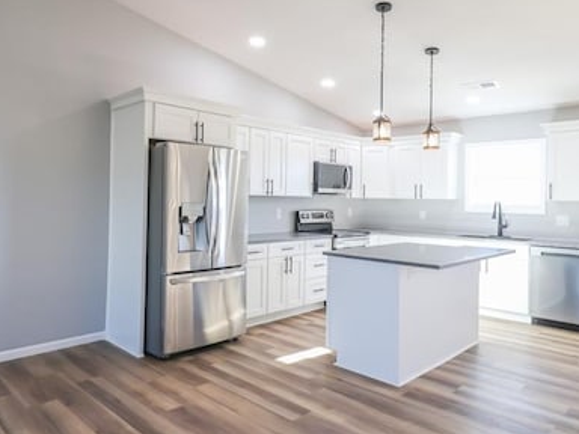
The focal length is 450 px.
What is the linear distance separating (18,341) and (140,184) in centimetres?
165

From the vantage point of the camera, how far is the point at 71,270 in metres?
3.84

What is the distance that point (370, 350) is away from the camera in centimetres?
361

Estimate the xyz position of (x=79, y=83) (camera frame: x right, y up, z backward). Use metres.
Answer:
(-1.90, 1.20, -3.82)

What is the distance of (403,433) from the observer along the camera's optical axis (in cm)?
276

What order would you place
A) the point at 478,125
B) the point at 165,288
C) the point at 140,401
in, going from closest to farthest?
the point at 140,401 → the point at 165,288 → the point at 478,125

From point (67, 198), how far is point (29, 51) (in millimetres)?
1265

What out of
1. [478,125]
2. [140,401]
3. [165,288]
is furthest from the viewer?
[478,125]

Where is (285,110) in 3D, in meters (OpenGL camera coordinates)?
(-0.08, 1.39, -5.93)

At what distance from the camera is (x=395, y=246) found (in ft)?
14.5

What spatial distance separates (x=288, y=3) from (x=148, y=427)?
11.2 ft

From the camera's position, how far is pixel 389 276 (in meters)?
3.50

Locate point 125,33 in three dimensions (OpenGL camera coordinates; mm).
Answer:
(-1594, 1776, -4167)

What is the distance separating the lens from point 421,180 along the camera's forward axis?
21.2ft

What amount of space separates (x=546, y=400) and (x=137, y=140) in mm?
3570

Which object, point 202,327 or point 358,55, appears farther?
point 358,55

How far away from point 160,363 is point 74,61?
2.74 m

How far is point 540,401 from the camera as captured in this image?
11.0ft

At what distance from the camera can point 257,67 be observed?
5296 mm

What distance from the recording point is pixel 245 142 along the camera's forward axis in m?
5.01

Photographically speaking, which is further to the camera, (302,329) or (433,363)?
(302,329)

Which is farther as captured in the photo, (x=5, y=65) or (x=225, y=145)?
(x=225, y=145)

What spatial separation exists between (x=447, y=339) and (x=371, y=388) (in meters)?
1.04
